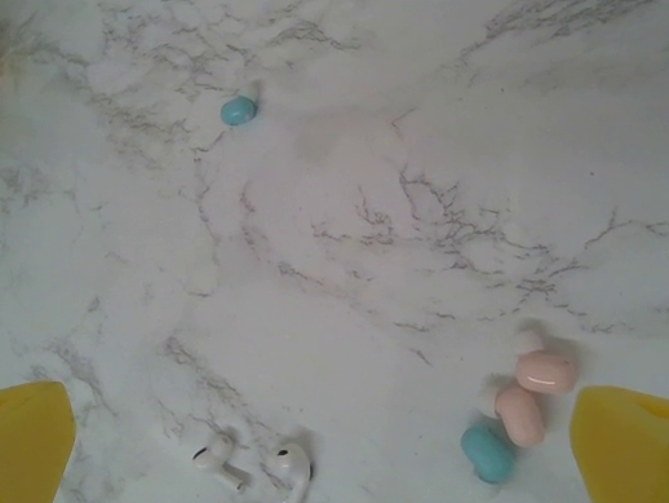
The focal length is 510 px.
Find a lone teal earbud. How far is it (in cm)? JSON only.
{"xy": [239, 111], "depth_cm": 30.0}
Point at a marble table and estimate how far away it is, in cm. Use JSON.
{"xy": [422, 92], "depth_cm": 25.1}
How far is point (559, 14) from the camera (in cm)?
22.1
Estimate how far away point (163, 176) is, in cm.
34.5
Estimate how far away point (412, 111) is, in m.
0.252
